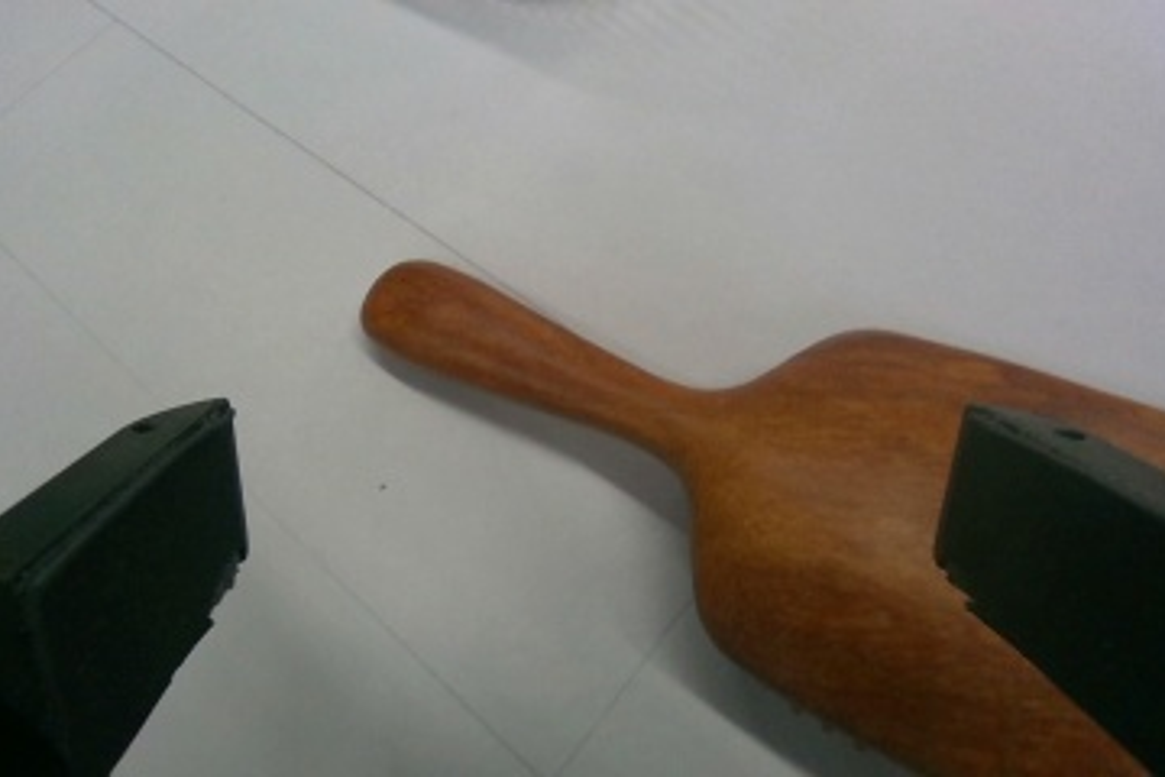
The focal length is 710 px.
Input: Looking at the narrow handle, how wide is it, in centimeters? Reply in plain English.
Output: Approximately 2.2 cm.
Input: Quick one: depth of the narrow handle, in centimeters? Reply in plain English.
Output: Somewhere near 18.5 cm.
